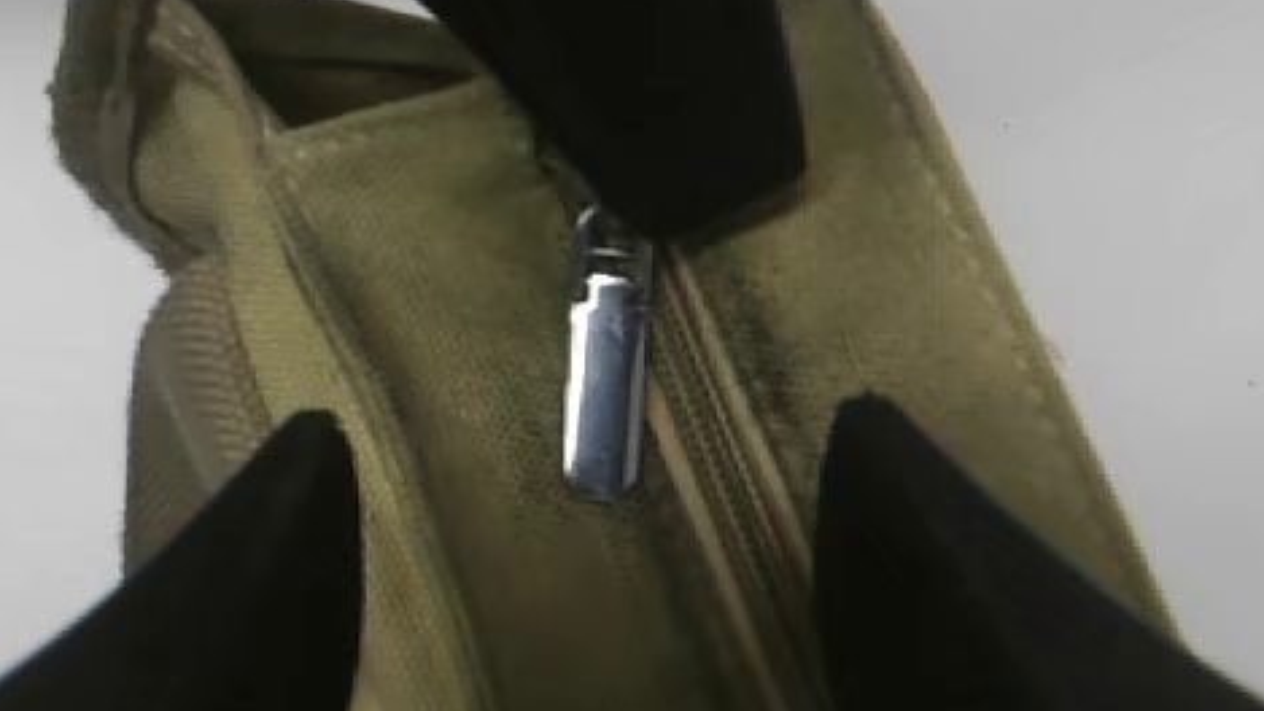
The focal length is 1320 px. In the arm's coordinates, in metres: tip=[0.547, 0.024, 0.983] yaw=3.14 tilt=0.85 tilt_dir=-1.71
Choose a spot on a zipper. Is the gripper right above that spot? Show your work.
Zipper: pixel (723, 426)
Where the gripper would land: (562, 556)
Gap right in the picture ~ 0.017 m
Gap up in the picture ~ 0.013 m
Picture right, in the arm's axes = (cos(yaw), sin(yaw)) = (cos(3.14), sin(3.14)) = (-1.000, 0.002)
Picture up, in the arm's axes = (-sin(yaw), cos(yaw)) = (-0.002, -1.000)
Move = gap right * picture right + gap up * picture up = 0.017 * (-1.000, 0.002) + 0.013 * (-0.002, -1.000) = (-0.017, -0.013) m
New position = tip + move = (0.547, 0.024) + (-0.017, -0.013) = (0.530, 0.011) m
Length of the move = sqrt((-0.017)**2 + (-0.013)**2) = 0.021 m
Lined up (within 0.02 m)? 0.021 >= 0.02, so no
